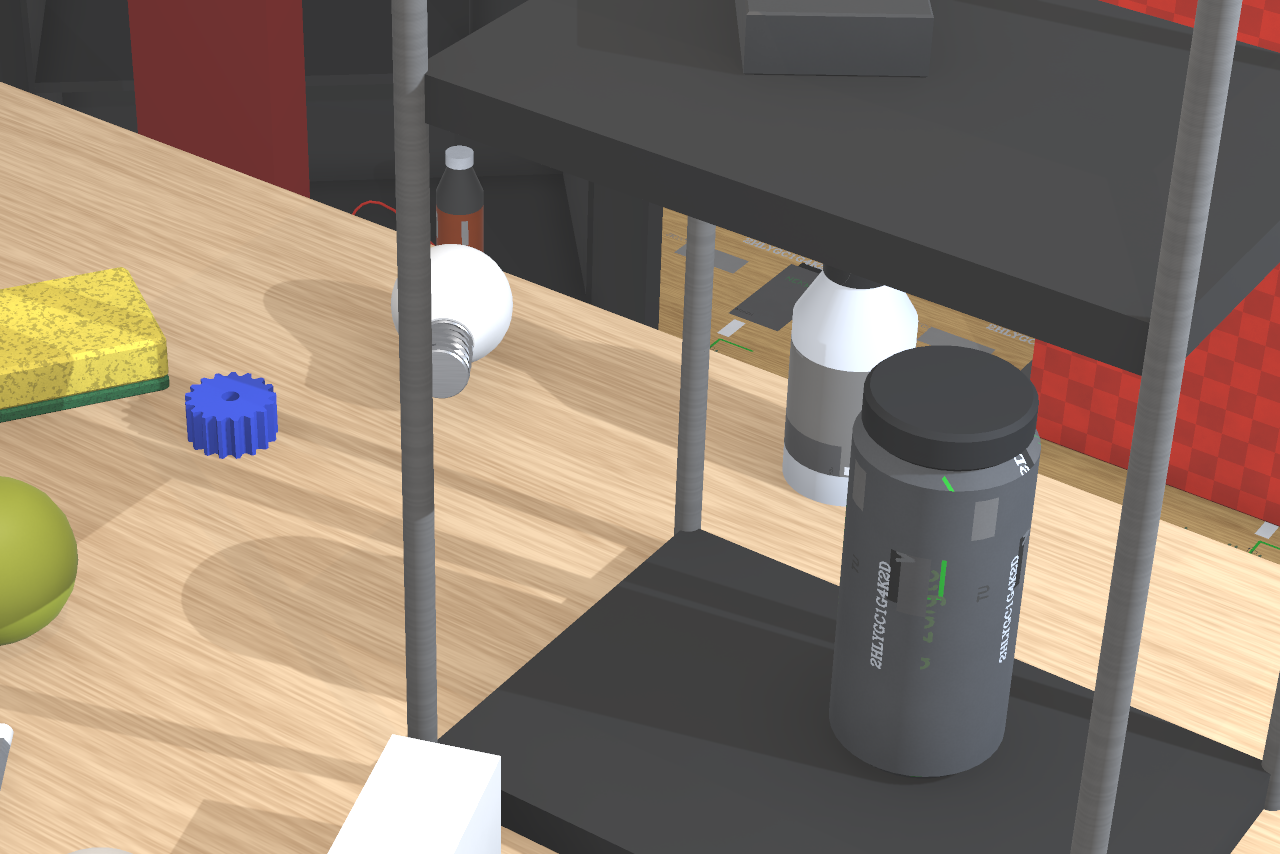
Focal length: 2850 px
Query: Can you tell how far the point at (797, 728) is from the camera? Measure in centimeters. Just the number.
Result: 105.3
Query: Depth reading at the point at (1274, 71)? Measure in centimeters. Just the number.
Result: 89.9
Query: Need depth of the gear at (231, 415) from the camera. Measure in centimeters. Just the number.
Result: 121.2
